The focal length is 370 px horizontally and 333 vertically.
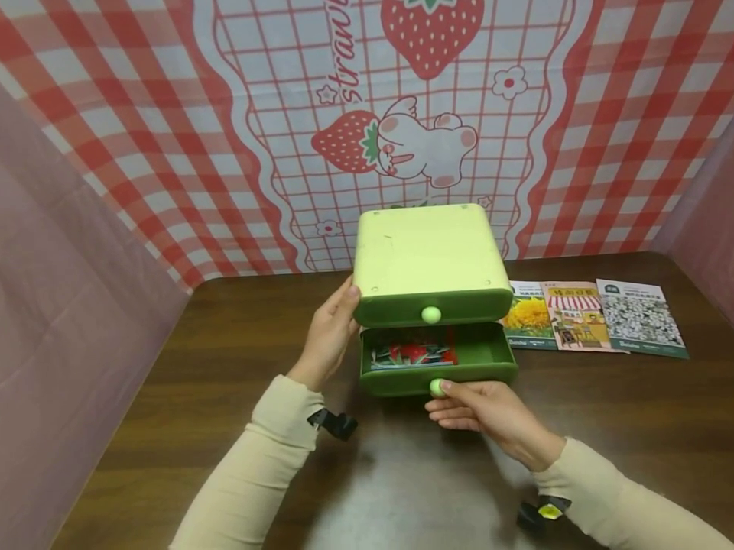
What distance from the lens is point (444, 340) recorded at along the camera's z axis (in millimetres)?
539

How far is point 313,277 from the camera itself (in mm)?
822

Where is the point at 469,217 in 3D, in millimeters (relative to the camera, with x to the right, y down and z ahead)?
(149, -92, 529)

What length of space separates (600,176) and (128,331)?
0.843 m

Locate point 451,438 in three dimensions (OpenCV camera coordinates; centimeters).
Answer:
(11.8, 25.4, 51.4)

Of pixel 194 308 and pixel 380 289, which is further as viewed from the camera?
pixel 194 308

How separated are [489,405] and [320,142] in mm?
456

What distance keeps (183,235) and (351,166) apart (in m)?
0.373

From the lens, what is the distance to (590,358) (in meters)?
0.577

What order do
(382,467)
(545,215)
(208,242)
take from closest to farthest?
(382,467)
(545,215)
(208,242)

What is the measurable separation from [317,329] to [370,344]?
0.130 metres

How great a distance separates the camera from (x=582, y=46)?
0.450 metres

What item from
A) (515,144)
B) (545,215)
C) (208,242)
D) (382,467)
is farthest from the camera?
(208,242)

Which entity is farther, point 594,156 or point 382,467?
point 594,156

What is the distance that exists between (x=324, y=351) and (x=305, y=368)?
29 mm

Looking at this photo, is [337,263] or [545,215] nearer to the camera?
[545,215]

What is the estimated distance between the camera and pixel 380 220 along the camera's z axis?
0.547 meters

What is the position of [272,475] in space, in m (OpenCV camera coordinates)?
(-0.093, 0.222, 0.377)

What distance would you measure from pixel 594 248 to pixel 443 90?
1.592 ft

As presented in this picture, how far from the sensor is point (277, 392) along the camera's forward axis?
0.416m

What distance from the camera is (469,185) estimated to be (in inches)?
24.84

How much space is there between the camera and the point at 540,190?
2.036 ft

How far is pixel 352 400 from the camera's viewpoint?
0.588 metres
